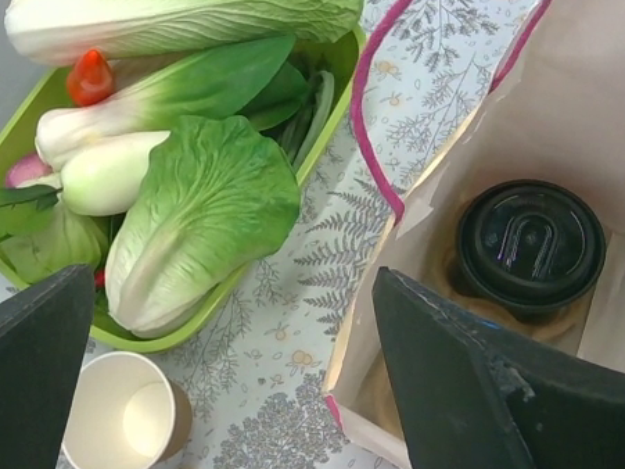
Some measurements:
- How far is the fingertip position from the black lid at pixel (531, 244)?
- 0.275 metres
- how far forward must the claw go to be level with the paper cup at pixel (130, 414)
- 0.085 metres
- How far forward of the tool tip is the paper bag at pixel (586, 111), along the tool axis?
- 0.151 metres
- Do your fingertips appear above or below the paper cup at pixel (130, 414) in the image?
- above
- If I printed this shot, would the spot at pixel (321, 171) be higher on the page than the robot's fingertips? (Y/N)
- Y
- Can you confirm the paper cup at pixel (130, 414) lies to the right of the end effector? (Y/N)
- N
